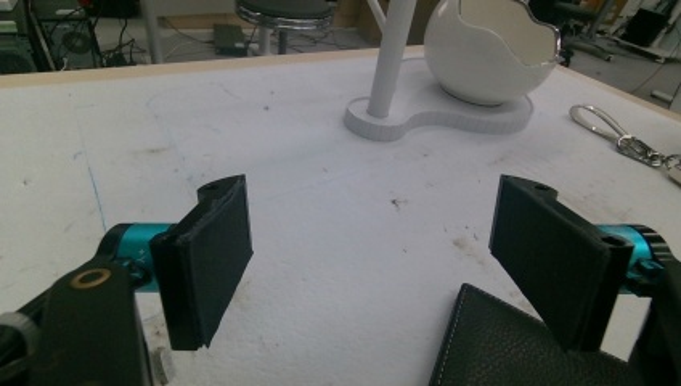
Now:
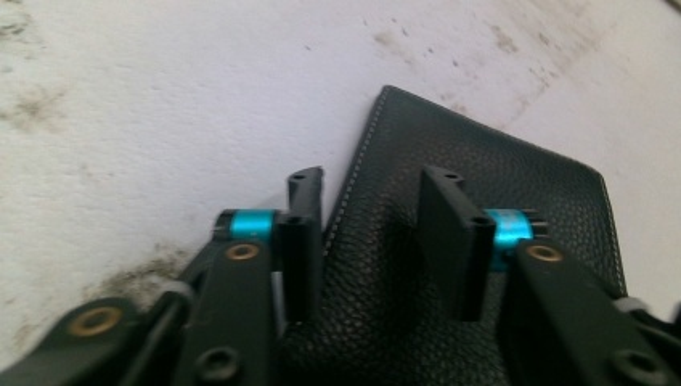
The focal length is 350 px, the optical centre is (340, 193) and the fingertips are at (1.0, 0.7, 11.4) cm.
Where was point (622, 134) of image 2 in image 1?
out of view
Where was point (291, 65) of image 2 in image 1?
[393, 264]
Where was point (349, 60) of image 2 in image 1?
[435, 261]
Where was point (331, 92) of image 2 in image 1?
[423, 287]
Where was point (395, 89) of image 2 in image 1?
[472, 286]
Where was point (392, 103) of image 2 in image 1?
[470, 299]
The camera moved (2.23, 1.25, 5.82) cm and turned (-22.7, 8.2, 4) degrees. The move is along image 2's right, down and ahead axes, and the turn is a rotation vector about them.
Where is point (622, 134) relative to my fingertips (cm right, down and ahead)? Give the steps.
Match in image 1: out of view, so can't triangulate
Estimated depth ≈ 18.1 cm
Right of the camera = (x - centre x) * depth / focal length = (622 - 340) * 18.1 / 350 = 14.6 cm
Down from the camera = (y - centre y) * depth / focal length = (134 - 193) * 18.1 / 350 = -3.1 cm
Offset = (right, down, depth) - fingertips = (14.6, -3.1, 18.1) - (1.0, 0.7, 11.4) = (13.6, -3.8, 6.7) cm
Is that point where the fingertips would close? no
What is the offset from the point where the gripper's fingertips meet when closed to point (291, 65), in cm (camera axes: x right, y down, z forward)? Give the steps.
Match in image 1: (393, 264)
Lens distortion: small
With the camera's turn undone = (393, 264) rotated by (22.7, -8.2, -4) degrees = (342, 121)
Shift in y = 121 - 65 = 56 px
Pixels from centre = 121 - 193 = -72 px
Depth = (focal length * move down - pixels from centre * move ahead) / shift = (350 * 1.25 - (-72) * 5.82) / 56 = (437.5 - (-419.04)) / 56 = 856.54 / 56 = 15.3 cm
Right of the camera = (x - centre x) * depth / focal length = (291 - 340) * 15.3 / 350 = -2.1 cm
Down from the camera = (y - centre y) * depth / focal length = (65 - 193) * 15.3 / 350 = -5.6 cm
Offset = (right, down, depth) - fingertips = (-2.1, -5.6, 15.3) - (1.0, 0.7, 11.4) = (-3.1, -6.3, 3.9) cm
Is that point where the fingertips would close? no
